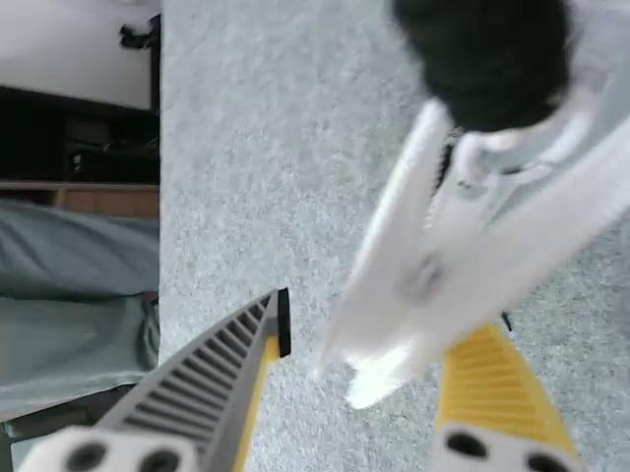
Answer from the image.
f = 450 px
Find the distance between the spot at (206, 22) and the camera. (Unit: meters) approx. 0.444m
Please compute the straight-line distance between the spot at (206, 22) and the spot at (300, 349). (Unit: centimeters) approx. 32.7cm
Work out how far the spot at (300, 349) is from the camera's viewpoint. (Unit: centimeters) approx. 37.5cm
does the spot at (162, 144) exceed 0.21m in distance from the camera yep
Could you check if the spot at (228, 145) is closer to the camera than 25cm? nope
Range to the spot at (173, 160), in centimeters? approx. 49.7cm
